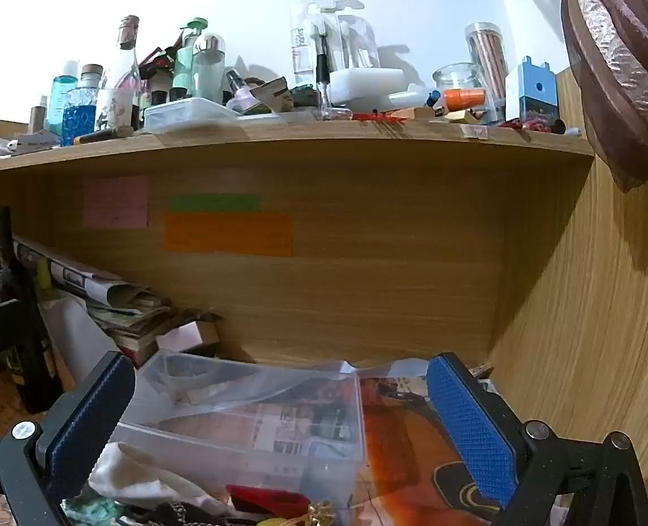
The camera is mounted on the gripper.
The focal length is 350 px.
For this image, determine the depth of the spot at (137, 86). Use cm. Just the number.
31.0

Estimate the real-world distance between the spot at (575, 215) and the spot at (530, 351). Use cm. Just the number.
17.0

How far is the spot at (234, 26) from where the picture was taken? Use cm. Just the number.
45.2

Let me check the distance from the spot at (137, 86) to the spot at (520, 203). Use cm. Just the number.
49.1

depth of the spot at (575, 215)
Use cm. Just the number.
27.8

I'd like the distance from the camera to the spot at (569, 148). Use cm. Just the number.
23.9

